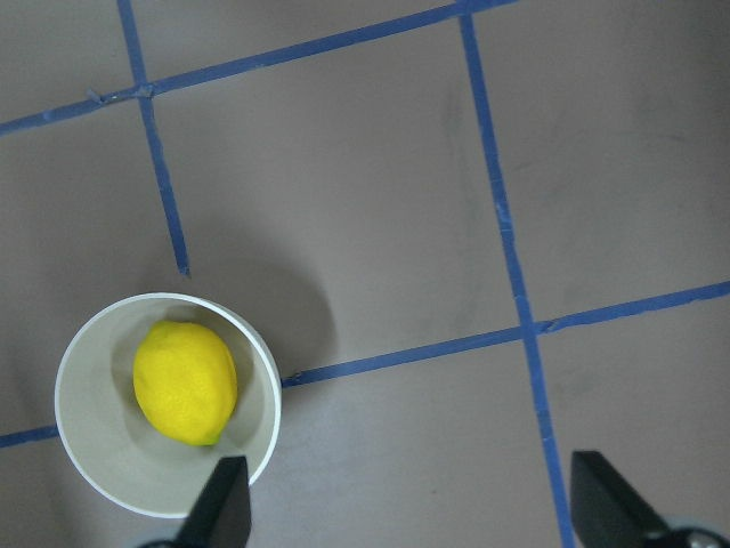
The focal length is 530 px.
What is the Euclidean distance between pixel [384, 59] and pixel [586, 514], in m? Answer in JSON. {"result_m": 0.331}
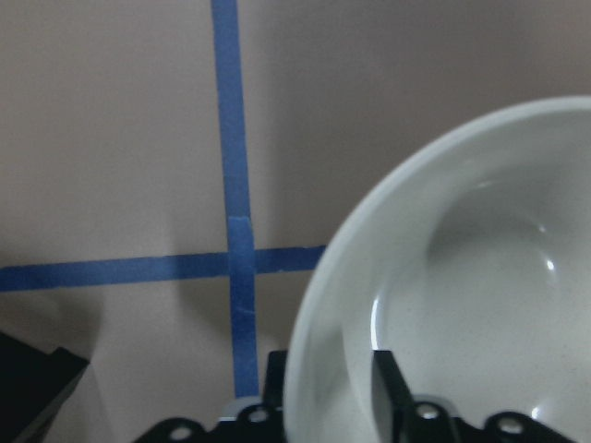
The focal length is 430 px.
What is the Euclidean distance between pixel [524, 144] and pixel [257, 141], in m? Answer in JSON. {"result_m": 0.105}
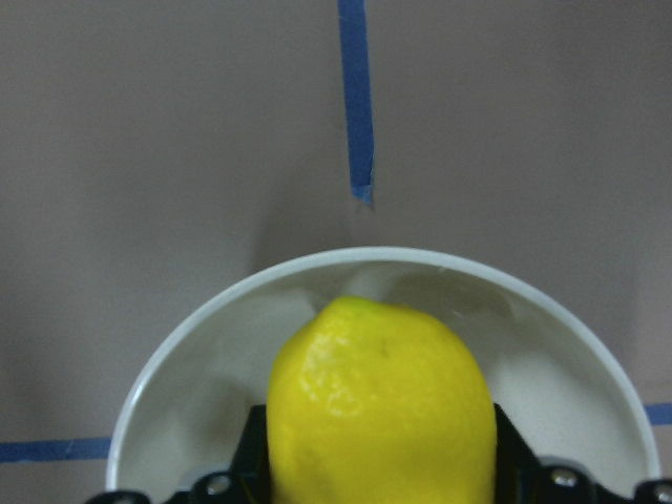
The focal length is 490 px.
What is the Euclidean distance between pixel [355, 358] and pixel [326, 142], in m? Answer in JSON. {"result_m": 0.090}
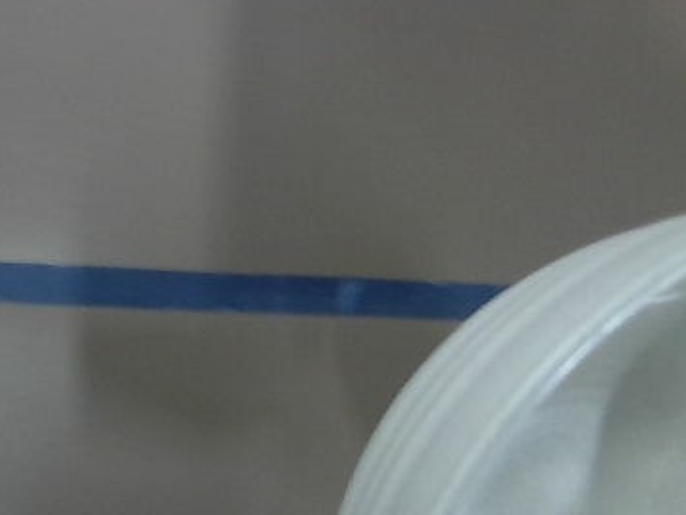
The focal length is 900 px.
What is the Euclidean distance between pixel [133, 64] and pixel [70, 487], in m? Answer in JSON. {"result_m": 0.111}
